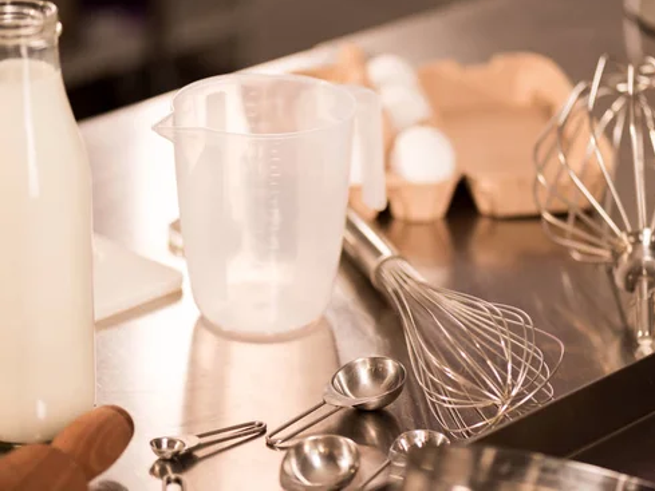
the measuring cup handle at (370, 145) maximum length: 7.4 cm
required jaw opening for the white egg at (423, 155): 4.2 cm
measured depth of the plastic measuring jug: 110.0 cm
